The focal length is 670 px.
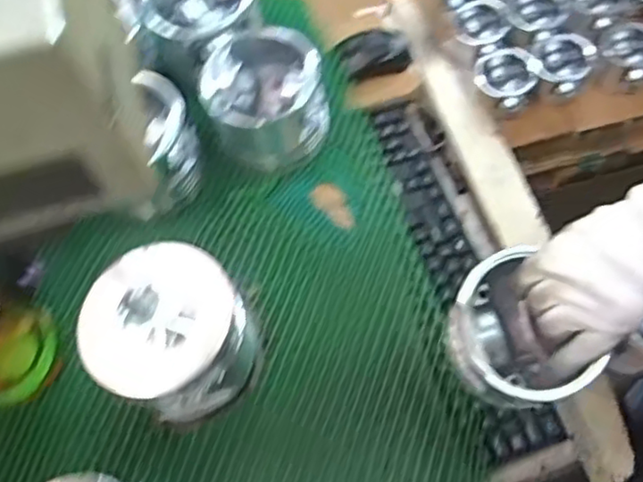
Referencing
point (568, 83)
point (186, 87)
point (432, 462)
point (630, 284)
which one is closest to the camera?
point (630, 284)

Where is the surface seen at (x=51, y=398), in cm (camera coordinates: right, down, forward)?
(-24.6, 14.4, 62.1)

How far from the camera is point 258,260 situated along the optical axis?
25.58 inches

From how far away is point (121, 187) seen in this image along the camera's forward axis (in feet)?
0.89

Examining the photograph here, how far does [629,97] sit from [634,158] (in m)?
0.19

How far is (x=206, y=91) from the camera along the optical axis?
65.0 centimetres

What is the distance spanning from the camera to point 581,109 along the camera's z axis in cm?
131.0

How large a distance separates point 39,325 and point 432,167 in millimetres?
453

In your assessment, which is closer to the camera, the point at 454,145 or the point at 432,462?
the point at 432,462

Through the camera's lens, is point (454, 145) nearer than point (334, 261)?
No

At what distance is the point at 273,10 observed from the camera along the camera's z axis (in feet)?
2.58

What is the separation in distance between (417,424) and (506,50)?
3.084ft

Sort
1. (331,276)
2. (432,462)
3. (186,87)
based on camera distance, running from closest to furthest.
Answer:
(432,462), (331,276), (186,87)

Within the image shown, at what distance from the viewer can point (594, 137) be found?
4.461ft

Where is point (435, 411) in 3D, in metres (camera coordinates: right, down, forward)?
(0.106, 0.158, 0.616)

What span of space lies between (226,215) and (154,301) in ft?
0.55

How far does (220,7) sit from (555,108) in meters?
0.84

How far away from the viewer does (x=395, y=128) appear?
806 mm

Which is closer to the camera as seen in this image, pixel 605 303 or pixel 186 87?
pixel 605 303

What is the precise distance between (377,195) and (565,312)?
1.051ft

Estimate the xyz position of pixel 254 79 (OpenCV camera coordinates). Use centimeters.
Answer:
(-6.9, -16.5, 68.7)

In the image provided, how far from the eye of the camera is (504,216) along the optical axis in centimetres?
74.5

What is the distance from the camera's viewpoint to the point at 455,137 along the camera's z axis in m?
0.78
